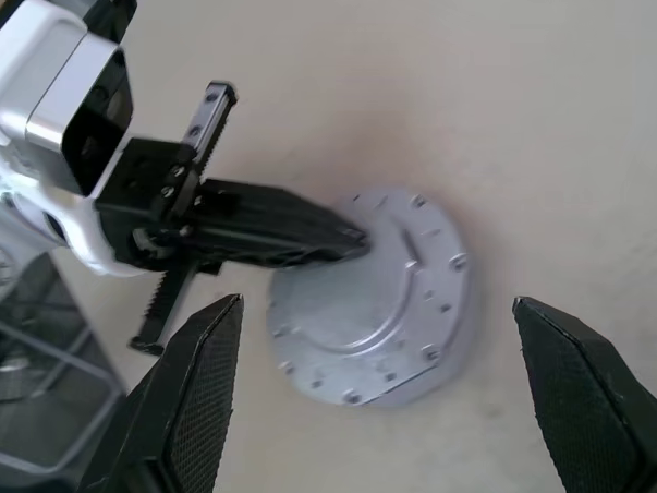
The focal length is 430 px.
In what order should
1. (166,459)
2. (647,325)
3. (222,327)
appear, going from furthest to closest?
(647,325) > (222,327) > (166,459)

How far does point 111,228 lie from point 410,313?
0.382 feet

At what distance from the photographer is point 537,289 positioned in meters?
0.168

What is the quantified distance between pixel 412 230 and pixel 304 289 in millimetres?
50

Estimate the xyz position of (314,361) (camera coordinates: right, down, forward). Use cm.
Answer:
(-0.6, 4.5, 17.0)

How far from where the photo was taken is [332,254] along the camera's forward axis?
0.524 feet

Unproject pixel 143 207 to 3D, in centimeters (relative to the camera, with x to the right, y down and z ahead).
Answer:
(-6.4, -1.4, 15.0)

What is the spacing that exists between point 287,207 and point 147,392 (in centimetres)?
9.8

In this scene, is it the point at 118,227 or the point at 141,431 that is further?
the point at 118,227

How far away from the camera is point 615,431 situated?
0.210ft

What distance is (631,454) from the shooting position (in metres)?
0.060

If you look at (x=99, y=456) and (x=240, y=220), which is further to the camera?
(x=240, y=220)

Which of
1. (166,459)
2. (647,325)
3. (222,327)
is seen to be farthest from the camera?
(647,325)

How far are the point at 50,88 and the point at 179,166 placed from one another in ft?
0.164

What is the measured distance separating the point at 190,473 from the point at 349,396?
0.343 feet

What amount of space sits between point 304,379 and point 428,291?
0.195ft

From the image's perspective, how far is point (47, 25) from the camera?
4.71 inches

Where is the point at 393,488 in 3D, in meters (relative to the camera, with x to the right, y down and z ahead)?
(0.026, 0.095, 0.168)

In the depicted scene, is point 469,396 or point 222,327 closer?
point 222,327

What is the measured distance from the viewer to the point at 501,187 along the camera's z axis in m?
0.191

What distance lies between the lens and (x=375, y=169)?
23.7 centimetres

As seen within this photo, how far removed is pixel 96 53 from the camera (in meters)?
0.122

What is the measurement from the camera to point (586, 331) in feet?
0.266
